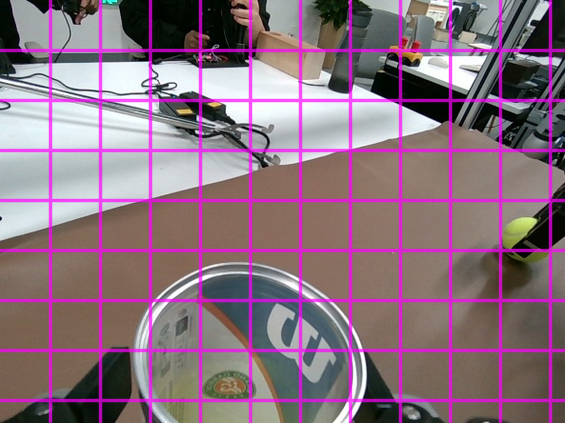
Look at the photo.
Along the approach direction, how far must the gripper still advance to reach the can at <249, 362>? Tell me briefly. 0.009 m along the approach axis.
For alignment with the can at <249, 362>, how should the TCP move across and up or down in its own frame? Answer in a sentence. Move 0.004 m to the right and 0.000 m up to align with the can at <249, 362>.
